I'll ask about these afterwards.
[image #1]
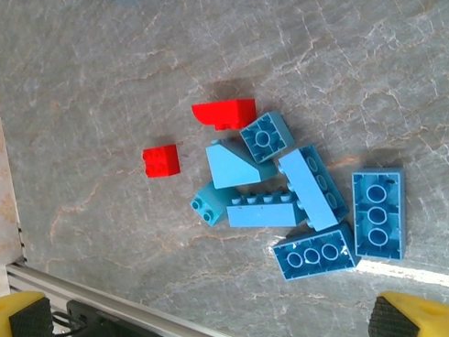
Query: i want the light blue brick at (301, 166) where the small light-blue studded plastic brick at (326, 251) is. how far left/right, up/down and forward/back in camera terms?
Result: Right: 2.3 centimeters, then down: 6.7 centimeters, then forward: 1.3 centimeters
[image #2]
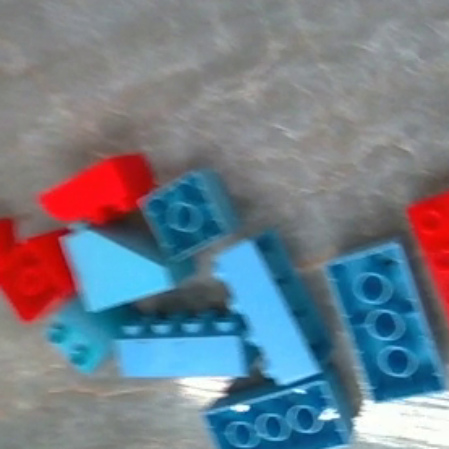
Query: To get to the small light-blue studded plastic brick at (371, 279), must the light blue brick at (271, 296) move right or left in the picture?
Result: Right
